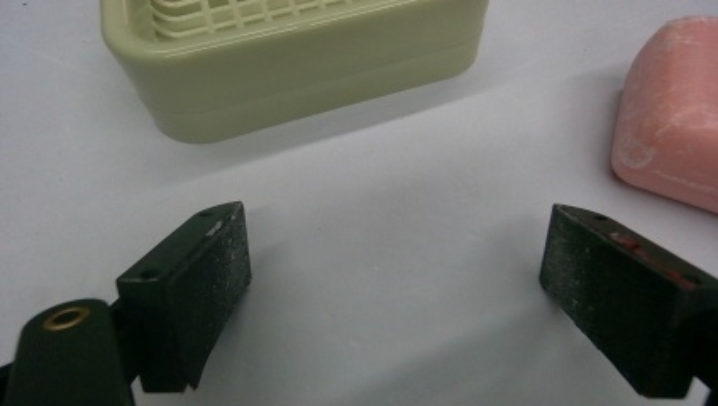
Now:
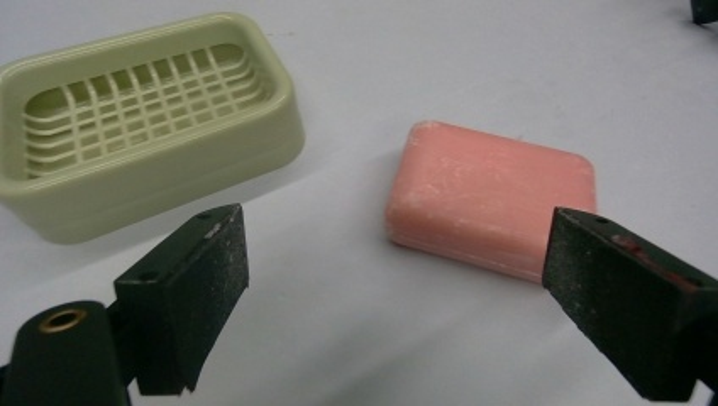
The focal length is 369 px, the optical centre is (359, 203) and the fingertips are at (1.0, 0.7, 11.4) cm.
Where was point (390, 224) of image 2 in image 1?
[652, 151]
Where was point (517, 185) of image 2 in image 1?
out of view
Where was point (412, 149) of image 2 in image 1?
[684, 49]
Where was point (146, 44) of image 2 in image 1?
out of view
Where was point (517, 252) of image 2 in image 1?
out of view
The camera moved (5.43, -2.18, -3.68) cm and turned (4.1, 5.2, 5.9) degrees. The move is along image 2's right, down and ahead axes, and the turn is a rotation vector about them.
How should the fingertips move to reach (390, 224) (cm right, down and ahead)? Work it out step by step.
Match in image 1: (652, 151)
Lens distortion: small
Without the rotation = (652, 151) rotated by (-4.1, -5.2, -5.9) degrees = (594, 154)
Shift in x = 594 - 390 = 204 px
Pixels from centre = 594 - 359 = 235 px
Depth = (focal length * move right - pixels from centre * move ahead) / shift = (369 * 5.43 - 235 * (-3.68)) / 204 = (2003.67 - (-864.8)) / 204 = 2868.47 / 204 = 14.1 cm
Right of the camera = (x - centre x) * depth / focal length = (390 - 359) * 14.1 / 369 = 1.2 cm
Down from the camera = (y - centre y) * depth / focal length = (224 - 203) * 14.1 / 369 = 0.8 cm
From the fingertips = (right, down, depth) - fingertips = (1.2, 0.8, 14.1) - (1.0, 0.7, 11.4) = (0.2, 0.1, 2.7) cm
If I closed now, would that point be between the fingertips? no
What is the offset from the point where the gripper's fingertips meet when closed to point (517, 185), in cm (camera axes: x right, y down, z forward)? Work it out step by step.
Match in image 1: out of view, so can't triangulate
Depth by eye: about 13.8 cm
Right of the camera = (x - centre x) * depth / focal length = (517 - 359) * 13.8 / 369 = 5.9 cm
Down from the camera = (y - centre y) * depth / focal length = (185 - 203) * 13.8 / 369 = -0.7 cm
From the fingertips = (right, down, depth) - fingertips = (5.9, -0.7, 13.8) - (1.0, 0.7, 11.4) = (4.9, -1.4, 2.4) cm
If I closed now, would that point be between the fingertips? no
